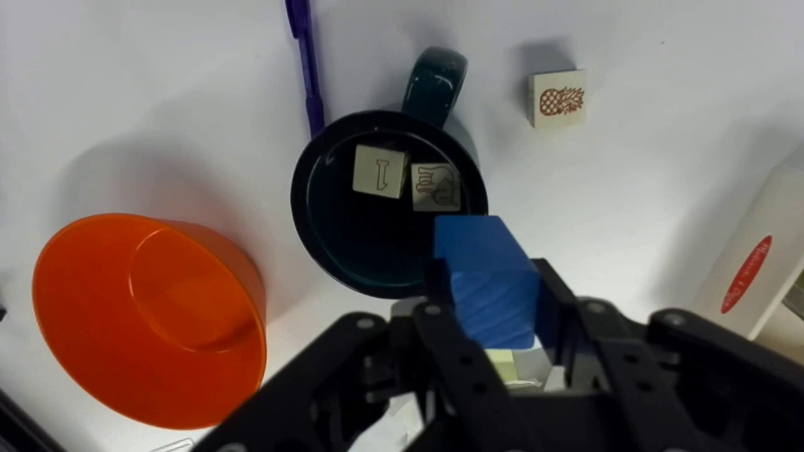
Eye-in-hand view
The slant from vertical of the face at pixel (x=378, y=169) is 84°.
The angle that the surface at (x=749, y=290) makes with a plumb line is 1°.
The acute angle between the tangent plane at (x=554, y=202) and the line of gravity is 90°.
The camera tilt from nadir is 23°.
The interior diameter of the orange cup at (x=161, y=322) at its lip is 7 inches.
